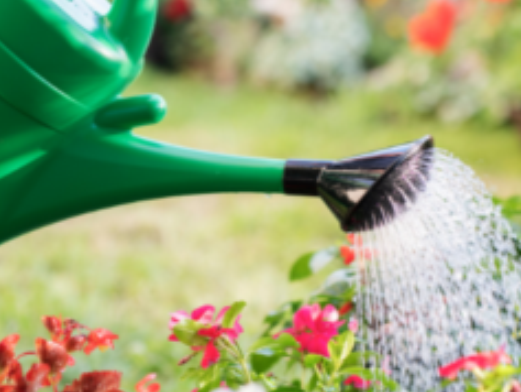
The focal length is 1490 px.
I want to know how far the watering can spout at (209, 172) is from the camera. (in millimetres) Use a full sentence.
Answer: In this image, the depth of the watering can spout at (209, 172) is roughly 1286 millimetres.
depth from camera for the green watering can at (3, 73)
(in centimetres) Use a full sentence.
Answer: The camera is separated from the green watering can at (3, 73) by 122.8 centimetres.
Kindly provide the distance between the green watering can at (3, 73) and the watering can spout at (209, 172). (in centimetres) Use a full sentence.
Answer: The direct distance between the green watering can at (3, 73) and the watering can spout at (209, 172) works out to 19.7 centimetres.
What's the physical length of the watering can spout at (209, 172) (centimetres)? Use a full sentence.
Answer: The object referred to as the watering can spout at (209, 172) is roughly 34.4 centimetres long.
